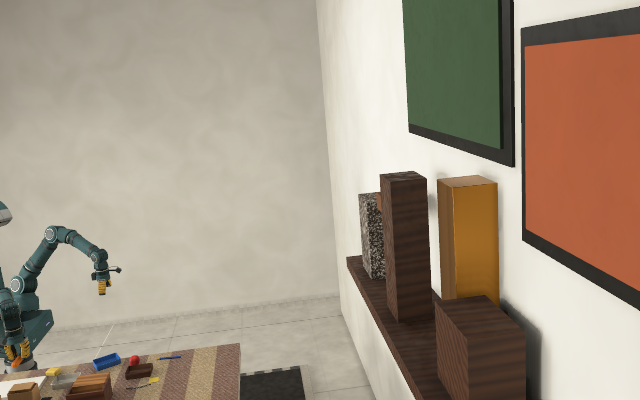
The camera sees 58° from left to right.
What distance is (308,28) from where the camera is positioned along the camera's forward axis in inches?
196.78

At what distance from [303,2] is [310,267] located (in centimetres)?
240.5

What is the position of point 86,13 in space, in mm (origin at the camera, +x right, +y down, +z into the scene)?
(-1940, -1550, 4759)

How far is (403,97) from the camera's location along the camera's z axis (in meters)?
2.283

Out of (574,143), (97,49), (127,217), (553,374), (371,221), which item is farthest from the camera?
(127,217)

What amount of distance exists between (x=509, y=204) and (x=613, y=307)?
1.410 feet

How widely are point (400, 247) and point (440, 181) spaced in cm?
36.6

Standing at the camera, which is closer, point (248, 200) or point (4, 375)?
point (4, 375)

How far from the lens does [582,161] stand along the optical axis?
103.6 centimetres

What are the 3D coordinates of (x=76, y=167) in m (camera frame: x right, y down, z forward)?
(-2.129, -0.284, 5.007)

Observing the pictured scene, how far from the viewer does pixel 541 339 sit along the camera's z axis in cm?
131.7

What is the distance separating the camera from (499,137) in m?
1.378

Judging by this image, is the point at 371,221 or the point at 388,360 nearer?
the point at 371,221

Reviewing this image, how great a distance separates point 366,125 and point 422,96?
3.748 ft

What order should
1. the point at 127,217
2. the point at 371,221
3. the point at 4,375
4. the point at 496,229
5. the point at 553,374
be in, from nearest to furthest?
the point at 553,374 → the point at 496,229 → the point at 371,221 → the point at 4,375 → the point at 127,217

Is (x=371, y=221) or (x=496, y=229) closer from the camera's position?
(x=496, y=229)

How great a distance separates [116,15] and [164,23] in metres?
0.393

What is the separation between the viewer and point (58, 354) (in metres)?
4.824

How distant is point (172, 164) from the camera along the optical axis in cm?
510.1

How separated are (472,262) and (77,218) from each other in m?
4.415

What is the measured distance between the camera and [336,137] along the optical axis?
4297mm

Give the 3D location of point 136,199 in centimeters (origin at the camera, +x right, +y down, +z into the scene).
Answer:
(-164.3, -0.4, 512.7)

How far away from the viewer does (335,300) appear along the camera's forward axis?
5.452 meters
